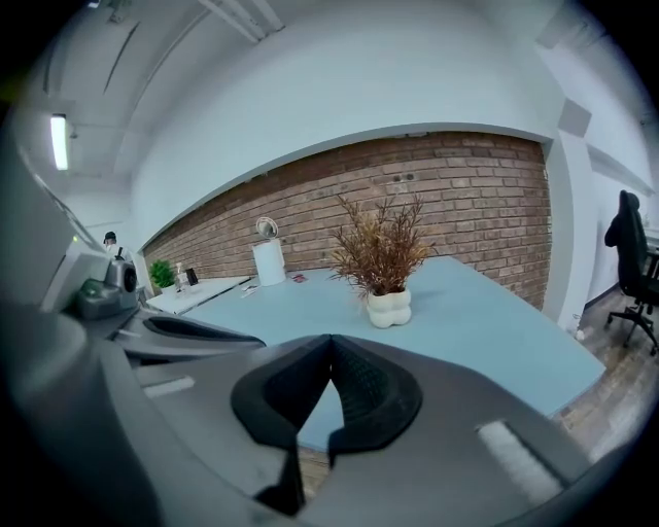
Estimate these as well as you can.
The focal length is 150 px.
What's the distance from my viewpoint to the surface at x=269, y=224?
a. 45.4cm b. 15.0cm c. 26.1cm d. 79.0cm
d.
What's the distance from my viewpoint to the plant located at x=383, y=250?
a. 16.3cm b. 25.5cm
b.
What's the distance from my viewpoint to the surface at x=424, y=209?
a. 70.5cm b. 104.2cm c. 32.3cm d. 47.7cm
a.
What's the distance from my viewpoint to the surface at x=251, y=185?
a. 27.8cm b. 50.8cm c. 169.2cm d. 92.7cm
d.
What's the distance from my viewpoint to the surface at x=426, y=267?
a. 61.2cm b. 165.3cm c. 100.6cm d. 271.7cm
a.
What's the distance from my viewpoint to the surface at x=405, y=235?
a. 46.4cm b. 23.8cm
b.
